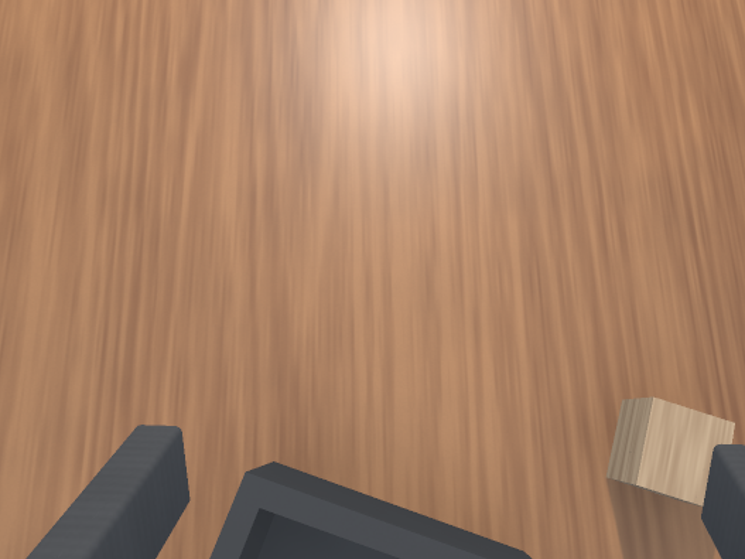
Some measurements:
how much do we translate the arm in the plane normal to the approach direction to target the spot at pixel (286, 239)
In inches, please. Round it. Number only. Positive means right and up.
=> (-3, +0)
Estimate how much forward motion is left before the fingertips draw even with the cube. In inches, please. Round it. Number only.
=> 3
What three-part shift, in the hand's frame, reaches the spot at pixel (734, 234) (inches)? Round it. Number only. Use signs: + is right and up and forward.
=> (+5, +0, +6)
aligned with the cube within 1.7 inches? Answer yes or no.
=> no
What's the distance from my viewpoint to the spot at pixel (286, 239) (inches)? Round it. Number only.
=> 10
